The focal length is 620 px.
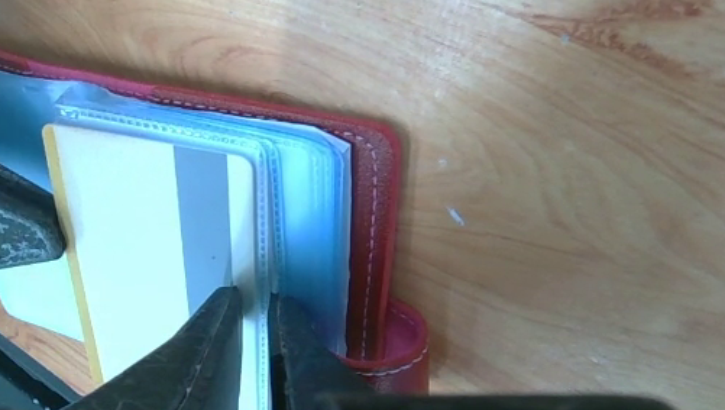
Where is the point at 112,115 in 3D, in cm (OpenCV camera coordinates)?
(-5.6, -2.0, 13.4)

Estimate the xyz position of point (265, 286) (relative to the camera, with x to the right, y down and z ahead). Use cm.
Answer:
(-2.3, 1.9, 14.2)

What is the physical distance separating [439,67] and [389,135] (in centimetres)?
1.6

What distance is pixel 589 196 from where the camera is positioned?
0.109 metres

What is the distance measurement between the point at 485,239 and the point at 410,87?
3.2cm

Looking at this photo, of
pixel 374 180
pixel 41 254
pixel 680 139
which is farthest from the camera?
pixel 41 254

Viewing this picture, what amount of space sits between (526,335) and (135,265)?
9.4 centimetres

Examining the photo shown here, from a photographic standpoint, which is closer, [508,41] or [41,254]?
[508,41]

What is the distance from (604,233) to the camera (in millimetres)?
111

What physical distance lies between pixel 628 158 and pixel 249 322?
0.293 feet

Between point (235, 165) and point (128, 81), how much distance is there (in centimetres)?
3.7

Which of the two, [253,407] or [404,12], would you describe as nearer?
[404,12]

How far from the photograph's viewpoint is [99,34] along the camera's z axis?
0.479ft

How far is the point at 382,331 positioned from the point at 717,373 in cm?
6.1

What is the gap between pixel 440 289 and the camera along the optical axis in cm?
13.2

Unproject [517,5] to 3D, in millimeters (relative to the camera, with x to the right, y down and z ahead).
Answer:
(23, -31, 101)

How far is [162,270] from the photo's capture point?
0.150m

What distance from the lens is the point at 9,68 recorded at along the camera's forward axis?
0.158 metres

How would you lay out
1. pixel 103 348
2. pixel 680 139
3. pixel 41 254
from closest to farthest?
pixel 680 139 < pixel 41 254 < pixel 103 348

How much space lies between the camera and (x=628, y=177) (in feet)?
0.345

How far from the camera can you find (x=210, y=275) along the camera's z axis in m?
0.146

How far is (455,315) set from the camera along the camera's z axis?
13.3cm

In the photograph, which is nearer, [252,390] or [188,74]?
[188,74]
